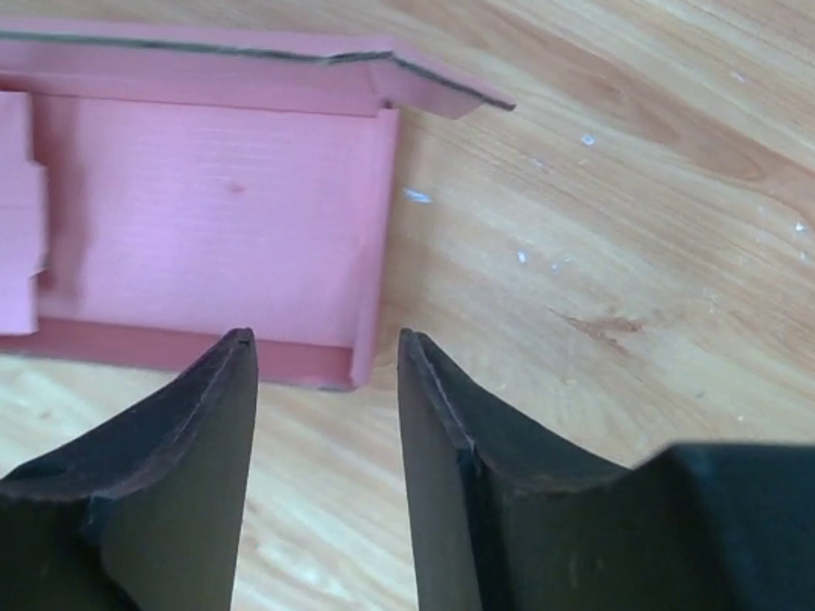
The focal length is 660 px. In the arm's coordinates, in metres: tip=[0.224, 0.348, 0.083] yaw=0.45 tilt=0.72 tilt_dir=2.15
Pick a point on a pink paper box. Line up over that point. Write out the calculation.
Pink paper box: at (172, 154)
Going straight down, the gripper lands at: (333, 290)
Gap right in the image ≈ -0.052 m
Gap up in the image ≈ 0.044 m
Image right, in the arm's axes = (cos(yaw), sin(yaw)) = (cos(0.45), sin(0.45)) = (0.900, 0.435)
Image up, in the arm's axes = (-sin(yaw), cos(yaw)) = (-0.435, 0.900)
Move = gap right * image right + gap up * image up = -0.052 * (0.900, 0.435) + 0.044 * (-0.435, 0.900) = (-0.066, 0.017) m
New position = tip + move = (0.224, 0.348) + (-0.066, 0.017) = (0.158, 0.365) m
Distance to move = sqrt((-0.066)^2 + 0.017^2) = 0.068 m
Lined up already (within 0.02 m)? 0.068 >= 0.02, so no
